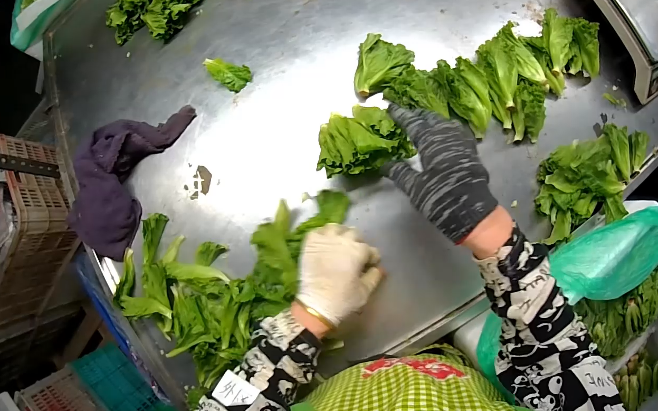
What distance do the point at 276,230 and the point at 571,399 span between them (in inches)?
16.20

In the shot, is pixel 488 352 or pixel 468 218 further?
pixel 488 352

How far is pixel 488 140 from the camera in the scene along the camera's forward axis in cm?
45.6

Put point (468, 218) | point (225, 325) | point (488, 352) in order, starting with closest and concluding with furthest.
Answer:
1. point (468, 218)
2. point (488, 352)
3. point (225, 325)

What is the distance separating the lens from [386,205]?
468 millimetres

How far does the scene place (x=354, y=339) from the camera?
1.480 feet

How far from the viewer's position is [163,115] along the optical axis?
48.7 centimetres

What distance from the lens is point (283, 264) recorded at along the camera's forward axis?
0.441 m

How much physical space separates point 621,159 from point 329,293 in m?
0.578

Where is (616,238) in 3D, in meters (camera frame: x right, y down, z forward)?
(0.433, 0.033, 0.345)

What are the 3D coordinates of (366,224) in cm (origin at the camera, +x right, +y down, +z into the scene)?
(5.4, 2.7, 46.6)

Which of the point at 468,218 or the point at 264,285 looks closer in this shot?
the point at 468,218

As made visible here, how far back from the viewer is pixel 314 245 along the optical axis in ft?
1.325

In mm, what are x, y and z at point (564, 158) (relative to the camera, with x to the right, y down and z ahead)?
(390, -92, 433)

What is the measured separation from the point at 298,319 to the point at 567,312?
12.12 inches

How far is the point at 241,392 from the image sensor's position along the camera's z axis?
1.044 feet

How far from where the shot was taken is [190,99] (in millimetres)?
487

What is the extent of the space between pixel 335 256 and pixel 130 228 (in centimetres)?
34.9

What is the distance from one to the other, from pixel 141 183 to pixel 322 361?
42.0 cm

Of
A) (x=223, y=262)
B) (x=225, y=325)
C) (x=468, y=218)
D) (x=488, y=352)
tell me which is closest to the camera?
(x=468, y=218)

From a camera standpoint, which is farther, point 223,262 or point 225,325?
point 223,262

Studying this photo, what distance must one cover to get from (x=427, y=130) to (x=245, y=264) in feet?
1.052

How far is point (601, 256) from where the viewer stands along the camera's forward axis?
1.140 ft
